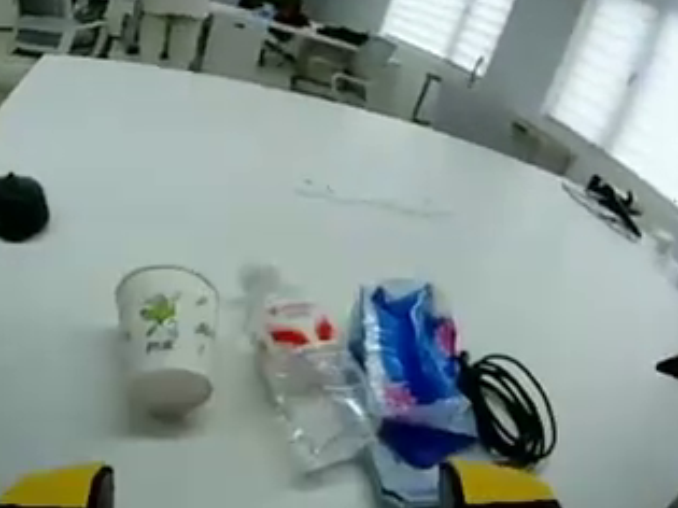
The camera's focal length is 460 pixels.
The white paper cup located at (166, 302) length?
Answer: 3.9 inches.
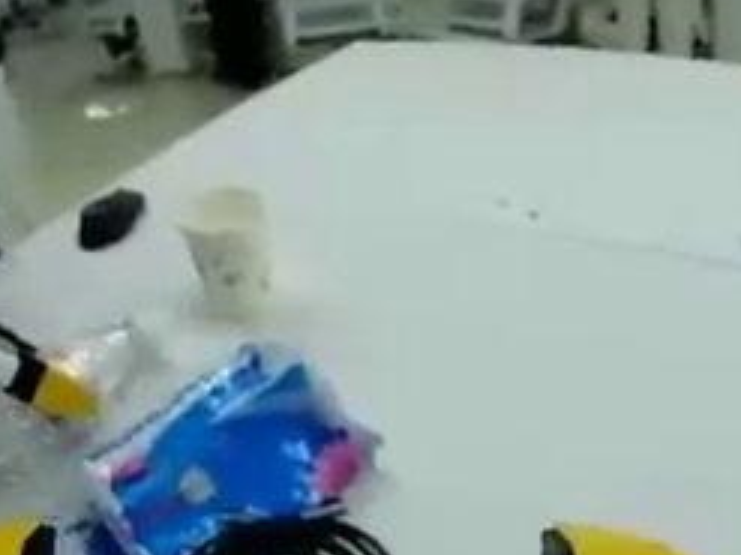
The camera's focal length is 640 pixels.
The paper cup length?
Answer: 4.1 inches.
